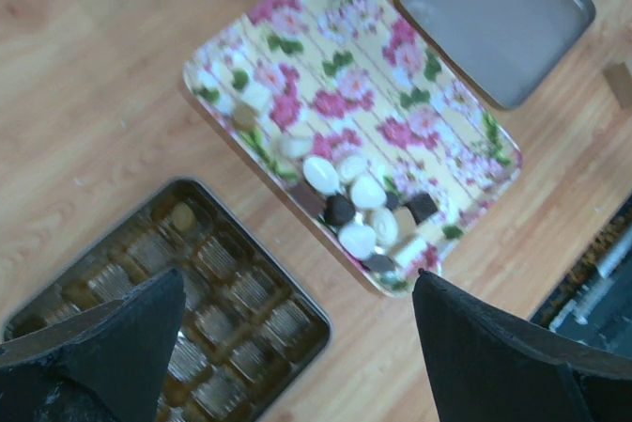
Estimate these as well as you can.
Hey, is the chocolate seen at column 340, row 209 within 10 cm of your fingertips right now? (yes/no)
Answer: no
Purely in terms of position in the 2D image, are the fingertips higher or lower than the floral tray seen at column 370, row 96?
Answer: The fingertips are lower in the 2D image.
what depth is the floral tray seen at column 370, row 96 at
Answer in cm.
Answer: About 40.7 cm from the camera.
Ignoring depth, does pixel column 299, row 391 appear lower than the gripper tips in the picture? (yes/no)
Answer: Yes.
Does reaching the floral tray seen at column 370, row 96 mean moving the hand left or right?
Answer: Pretty sure it's right.
